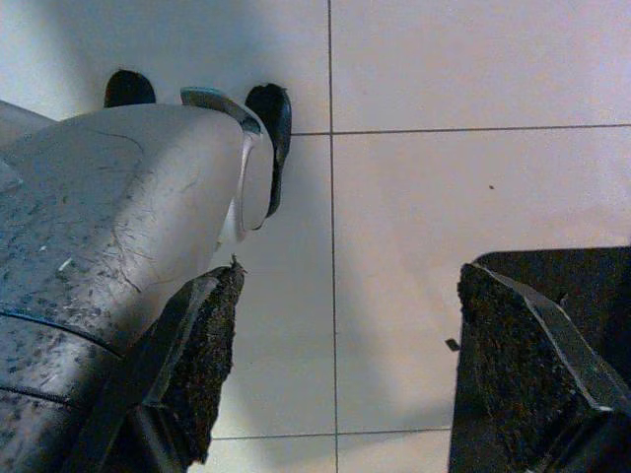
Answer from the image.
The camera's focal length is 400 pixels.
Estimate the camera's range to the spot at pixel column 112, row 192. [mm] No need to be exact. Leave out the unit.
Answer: 110
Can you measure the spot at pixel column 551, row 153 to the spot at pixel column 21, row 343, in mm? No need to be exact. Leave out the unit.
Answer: 724
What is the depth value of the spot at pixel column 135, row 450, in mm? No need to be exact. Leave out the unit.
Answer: 67
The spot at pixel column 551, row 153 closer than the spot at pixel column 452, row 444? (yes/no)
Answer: yes
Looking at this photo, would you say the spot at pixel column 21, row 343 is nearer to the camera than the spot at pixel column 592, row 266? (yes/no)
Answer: yes
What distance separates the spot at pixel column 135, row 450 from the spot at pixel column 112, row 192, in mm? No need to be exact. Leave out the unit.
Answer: 70
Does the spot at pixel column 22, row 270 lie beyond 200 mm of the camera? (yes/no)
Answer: no
